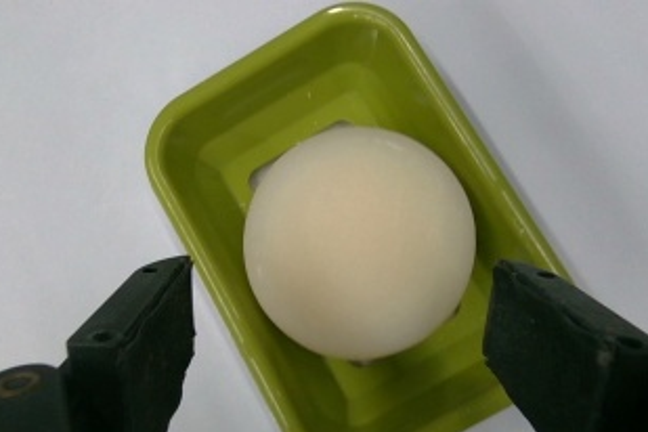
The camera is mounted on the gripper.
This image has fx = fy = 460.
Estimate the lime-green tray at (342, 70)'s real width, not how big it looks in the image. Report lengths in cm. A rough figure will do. Roughly 9 cm.
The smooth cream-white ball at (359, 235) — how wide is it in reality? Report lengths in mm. 63 mm, roughly.
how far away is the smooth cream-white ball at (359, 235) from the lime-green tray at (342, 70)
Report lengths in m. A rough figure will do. Straight line: 0.07 m.
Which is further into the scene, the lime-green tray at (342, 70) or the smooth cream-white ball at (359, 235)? The lime-green tray, I'd say.
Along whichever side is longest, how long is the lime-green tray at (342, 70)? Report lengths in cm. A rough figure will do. Around 13 cm long.
